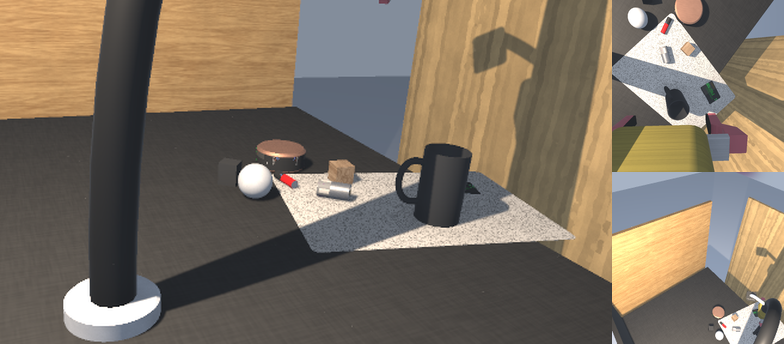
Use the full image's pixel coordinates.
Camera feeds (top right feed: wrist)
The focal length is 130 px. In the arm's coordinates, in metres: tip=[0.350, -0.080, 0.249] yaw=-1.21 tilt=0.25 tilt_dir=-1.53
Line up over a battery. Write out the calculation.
Battery: pixel (665, 54)
Going straight down, the gripper lands at: (662, 71)
Gap right in the image ≈ 0.015 m
Gap up in the image ≈ 0.059 m
Image right, in the arm's axes = (cos(yaw), sin(yaw)) = (cos(-1.21), sin(-1.21)) = (0.353, -0.936)
Image up, in the arm's axes = (-sin(yaw), cos(yaw)) = (0.936, 0.353)
Move = gap right × image right + gap up × image up = 0.015 × (0.353, -0.936) + 0.059 × (0.936, 0.353) = (0.061, 0.007) m
Goal = tip + move = (0.350, -0.080) + (0.061, 0.007) = (0.411, -0.073) m
Distance to move = √(0.061² + 0.007²) = 0.061 m
Lined up already (within 0.02 m)? 0.061 ≥ 0.02, so no
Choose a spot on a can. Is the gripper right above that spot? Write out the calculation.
Can: pixel (688, 11)
Going straight down, the gripper lands at: (662, 71)
Gap right in the image ≈ 0.091 m
Gap up in the image ≈ 0.178 m
Image right, in the arm's axes = (cos(yaw), sin(yaw)) = (cos(-1.21), sin(-1.21)) = (0.353, -0.936)
Image up, in the arm's axes = (-sin(yaw), cos(yaw)) = (0.936, 0.353)
Move = gap right × image right + gap up × image up = 0.091 × (0.353, -0.936) + 0.178 × (0.936, 0.353) = (0.199, -0.022) m
Goal = tip + move = (0.350, -0.080) + (0.199, -0.022) = (0.549, -0.102) m
Distance to move = √(0.199² + (-0.022)²) = 0.200 m
Lined up (within 0.02 m)? 0.200 ≥ 0.02, so no
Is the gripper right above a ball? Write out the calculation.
Ball: pixel (637, 18)
Going straight down, the gripper lands at: (662, 71)
Gap right in the image ≈ -0.049 m
Gap up in the image ≈ 0.155 m
Image right, in the arm's axes = (cos(yaw), sin(yaw)) = (cos(-1.21), sin(-1.21)) = (0.353, -0.936)
Image up, in the arm's axes = (-sin(yaw), cos(yaw)) = (0.936, 0.353)
Move = gap right × image right + gap up × image up = -0.049 × (0.353, -0.936) + 0.155 × (0.936, 0.353) = (0.128, 0.101) m
Goal = tip + move = (0.350, -0.080) + (0.128, 0.101) = (0.478, 0.021) m
Distance to move = √(0.128² + 0.101²) = 0.163 m
Lined up (within 0.02 m)? 0.163 ≥ 0.02, so no
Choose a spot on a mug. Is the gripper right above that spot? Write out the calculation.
Mug: pixel (677, 106)
Going straight down, the gripper lands at: (662, 71)
Gap right in the image ≈ 0.043 m
Gap up in the image ≈ -0.129 m
Image right, in the arm's axes = (cos(yaw), sin(yaw)) = (cos(-1.21), sin(-1.21)) = (0.353, -0.936)
Image up, in the arm's axes = (-sin(yaw), cos(yaw)) = (0.936, 0.353)
Move = gap right × image right + gap up × image up = 0.043 × (0.353, -0.936) + (-0.129) × (0.936, 0.353) = (-0.106, -0.086) m
Goal = tip + move = (0.350, -0.080) + (-0.106, -0.086) = (0.244, -0.166) m
Distance to move = √((-0.106)² + (-0.086)²) = 0.136 m
Lined up (within 0.02 m)? 0.136 ≥ 0.02, so no
